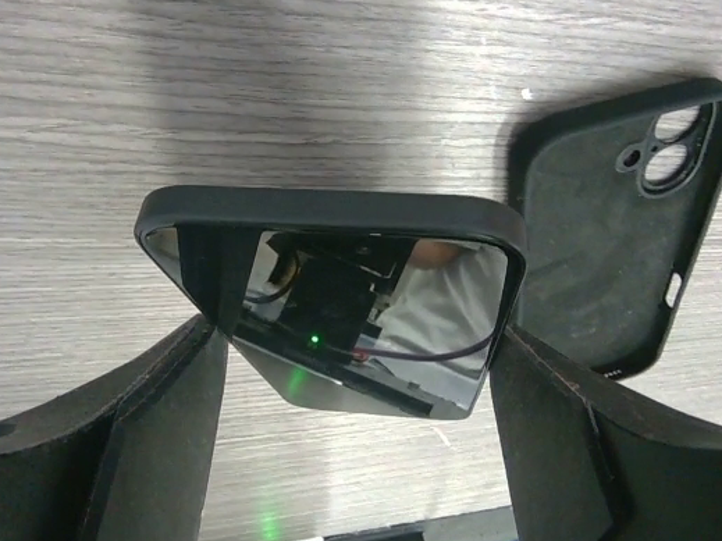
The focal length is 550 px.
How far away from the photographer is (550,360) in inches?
4.17

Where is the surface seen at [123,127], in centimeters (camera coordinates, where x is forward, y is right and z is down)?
(13.9, -6.1, -3.7)

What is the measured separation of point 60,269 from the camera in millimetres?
163

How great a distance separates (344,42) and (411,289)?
6.9cm

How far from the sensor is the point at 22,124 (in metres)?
0.133

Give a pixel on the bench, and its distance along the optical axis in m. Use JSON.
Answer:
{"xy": [203, 61], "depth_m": 0.132}

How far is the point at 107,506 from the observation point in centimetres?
7.8

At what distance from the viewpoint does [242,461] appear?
10.11 inches

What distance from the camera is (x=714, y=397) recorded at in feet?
1.074

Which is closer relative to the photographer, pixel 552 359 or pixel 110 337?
pixel 552 359

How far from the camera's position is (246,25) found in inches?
5.07

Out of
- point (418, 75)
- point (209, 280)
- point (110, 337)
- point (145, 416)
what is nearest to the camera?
point (145, 416)

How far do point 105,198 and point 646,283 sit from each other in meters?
0.207

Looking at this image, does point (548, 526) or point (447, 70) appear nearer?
point (548, 526)

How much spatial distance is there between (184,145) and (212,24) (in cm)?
3.3

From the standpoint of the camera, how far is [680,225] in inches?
8.11

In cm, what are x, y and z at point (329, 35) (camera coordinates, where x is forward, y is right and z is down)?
(13.4, -0.8, -5.8)

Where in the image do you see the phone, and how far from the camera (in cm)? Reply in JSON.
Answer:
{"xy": [342, 289], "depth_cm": 11.3}

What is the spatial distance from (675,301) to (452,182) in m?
0.131

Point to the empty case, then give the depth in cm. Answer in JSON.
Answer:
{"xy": [626, 235], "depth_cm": 20.5}
